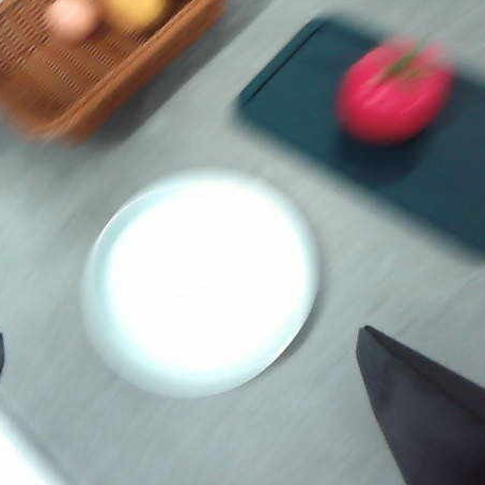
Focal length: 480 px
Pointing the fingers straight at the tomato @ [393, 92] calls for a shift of 16.4 cm right and 3.4 cm up.
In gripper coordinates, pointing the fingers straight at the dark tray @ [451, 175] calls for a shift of 22.2 cm right and 3.3 cm down.
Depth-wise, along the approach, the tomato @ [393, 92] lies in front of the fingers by 28.0 cm.
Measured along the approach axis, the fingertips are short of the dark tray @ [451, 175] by 28.2 cm.
